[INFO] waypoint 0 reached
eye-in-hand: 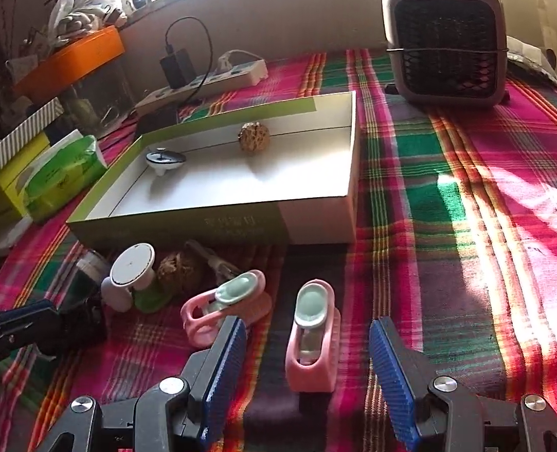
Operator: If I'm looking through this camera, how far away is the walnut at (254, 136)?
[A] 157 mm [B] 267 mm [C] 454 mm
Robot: B
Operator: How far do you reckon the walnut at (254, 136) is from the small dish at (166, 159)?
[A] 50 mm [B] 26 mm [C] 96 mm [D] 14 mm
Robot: C
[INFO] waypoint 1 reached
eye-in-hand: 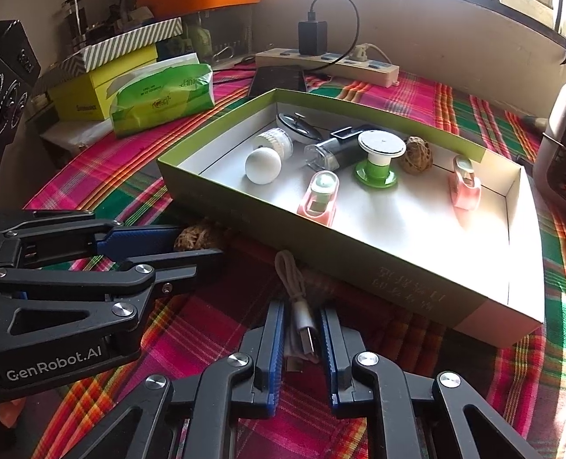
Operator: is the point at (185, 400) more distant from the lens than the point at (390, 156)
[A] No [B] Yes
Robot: A
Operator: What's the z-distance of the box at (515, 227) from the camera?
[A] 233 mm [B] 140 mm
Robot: B
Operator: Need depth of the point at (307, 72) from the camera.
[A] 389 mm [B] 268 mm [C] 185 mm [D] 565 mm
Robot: A
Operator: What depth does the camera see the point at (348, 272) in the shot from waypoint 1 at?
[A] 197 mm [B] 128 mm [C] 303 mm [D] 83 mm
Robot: B
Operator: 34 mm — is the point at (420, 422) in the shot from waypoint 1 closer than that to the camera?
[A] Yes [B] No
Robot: B
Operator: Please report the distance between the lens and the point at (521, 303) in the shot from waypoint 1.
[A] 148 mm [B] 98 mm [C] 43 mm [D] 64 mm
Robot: B
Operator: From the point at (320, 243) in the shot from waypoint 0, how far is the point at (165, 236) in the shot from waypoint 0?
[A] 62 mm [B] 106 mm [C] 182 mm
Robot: B
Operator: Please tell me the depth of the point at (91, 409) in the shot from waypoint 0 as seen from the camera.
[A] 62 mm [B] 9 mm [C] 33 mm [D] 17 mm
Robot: A
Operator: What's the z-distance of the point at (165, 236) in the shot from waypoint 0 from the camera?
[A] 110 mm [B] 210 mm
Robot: B
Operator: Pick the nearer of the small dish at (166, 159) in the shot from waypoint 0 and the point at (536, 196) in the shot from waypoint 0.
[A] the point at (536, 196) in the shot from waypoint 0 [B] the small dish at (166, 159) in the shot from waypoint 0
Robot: A
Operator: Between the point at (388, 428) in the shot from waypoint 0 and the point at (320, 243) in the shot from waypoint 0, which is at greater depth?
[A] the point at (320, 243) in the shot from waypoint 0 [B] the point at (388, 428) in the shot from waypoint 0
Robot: A
